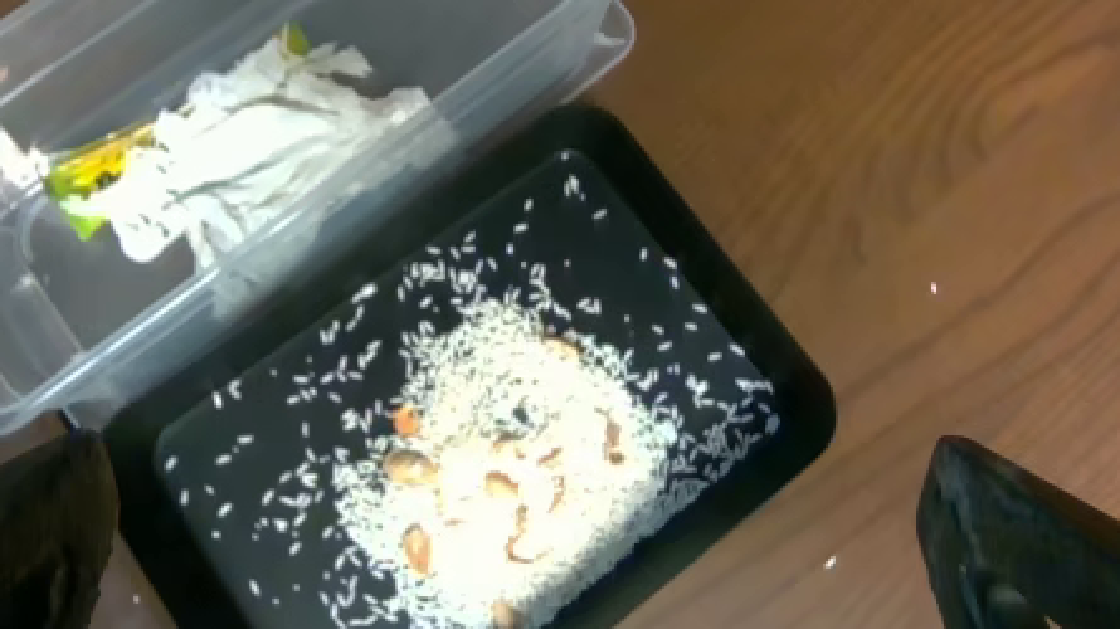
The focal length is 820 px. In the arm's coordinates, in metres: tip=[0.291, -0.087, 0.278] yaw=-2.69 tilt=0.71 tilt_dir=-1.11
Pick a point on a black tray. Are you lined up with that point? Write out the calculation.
Black tray: pixel (627, 252)
Where the gripper would land, going straight down: (508, 462)
Offset right in the image ≈ 0.057 m
Offset up in the image ≈ 0.098 m
Image right, in the arm's axes = (cos(yaw), sin(yaw)) = (cos(-2.69), sin(-2.69)) = (-0.900, -0.436)
Image up, in the arm's axes = (-sin(yaw), cos(yaw)) = (0.436, -0.900)
Move = offset right * image right + offset up * image up = 0.057 * (-0.900, -0.436) + 0.098 * (0.436, -0.900) = (-0.009, -0.113) m
Goal = tip + move = (0.291, -0.087) + (-0.009, -0.113) = (0.282, -0.200) m
Length of the move = sqrt((-0.009)^2 + (-0.113)^2) = 0.113 m
Lined up (within 0.02 m)? 0.113 >= 0.02, so no
